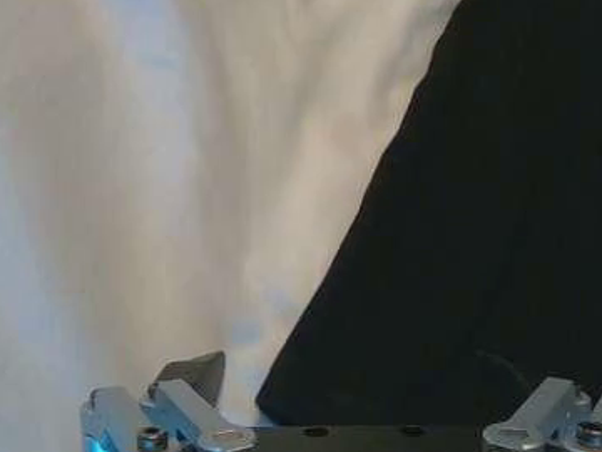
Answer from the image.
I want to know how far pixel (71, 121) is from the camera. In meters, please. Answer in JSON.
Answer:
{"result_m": 0.22}
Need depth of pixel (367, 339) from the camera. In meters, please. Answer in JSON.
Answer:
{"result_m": 0.24}
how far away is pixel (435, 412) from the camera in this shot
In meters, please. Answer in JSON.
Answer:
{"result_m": 0.24}
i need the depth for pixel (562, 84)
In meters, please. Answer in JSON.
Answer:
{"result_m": 0.39}
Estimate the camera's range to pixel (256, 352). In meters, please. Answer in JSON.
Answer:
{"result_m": 0.23}
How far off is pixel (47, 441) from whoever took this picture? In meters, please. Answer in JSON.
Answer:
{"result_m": 0.17}
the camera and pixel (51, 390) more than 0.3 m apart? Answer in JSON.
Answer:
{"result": false}
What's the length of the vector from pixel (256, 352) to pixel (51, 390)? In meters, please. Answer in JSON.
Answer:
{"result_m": 0.07}
